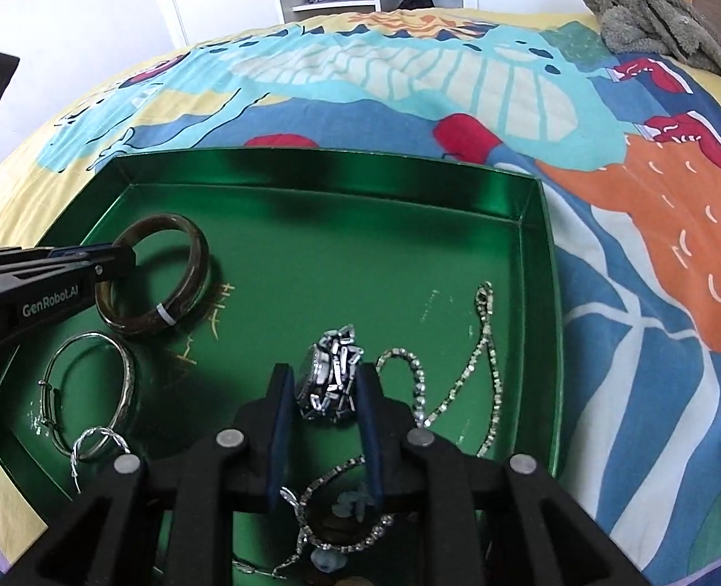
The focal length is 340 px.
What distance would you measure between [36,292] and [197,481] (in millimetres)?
82

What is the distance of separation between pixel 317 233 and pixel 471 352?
99 mm

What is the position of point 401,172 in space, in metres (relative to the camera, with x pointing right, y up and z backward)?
(0.023, 0.063, -0.172)

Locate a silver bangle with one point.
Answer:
(123,379)

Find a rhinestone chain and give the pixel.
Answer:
(467,375)

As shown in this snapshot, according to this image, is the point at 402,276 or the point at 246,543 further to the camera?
the point at 402,276

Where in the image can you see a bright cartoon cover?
(664, 270)

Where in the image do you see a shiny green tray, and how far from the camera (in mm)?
(523, 206), 162 mm

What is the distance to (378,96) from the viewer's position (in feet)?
0.842

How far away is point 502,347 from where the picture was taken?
0.444ft

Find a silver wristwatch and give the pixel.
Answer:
(331,368)

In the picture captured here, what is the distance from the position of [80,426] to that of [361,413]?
0.464ft

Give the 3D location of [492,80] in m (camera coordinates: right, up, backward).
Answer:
(0.141, 0.212, -0.283)

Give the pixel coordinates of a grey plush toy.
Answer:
(658, 23)

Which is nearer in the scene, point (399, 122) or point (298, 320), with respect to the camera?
point (298, 320)

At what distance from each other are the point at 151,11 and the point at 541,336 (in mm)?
2599

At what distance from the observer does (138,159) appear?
0.673 feet

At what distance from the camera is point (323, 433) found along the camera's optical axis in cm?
12.1

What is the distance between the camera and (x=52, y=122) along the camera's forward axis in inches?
20.56

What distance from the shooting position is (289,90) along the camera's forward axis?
293mm

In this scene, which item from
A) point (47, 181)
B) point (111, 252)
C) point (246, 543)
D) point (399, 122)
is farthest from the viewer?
point (47, 181)

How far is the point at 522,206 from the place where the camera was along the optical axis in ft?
0.534

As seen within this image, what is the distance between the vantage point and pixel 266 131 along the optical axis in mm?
242
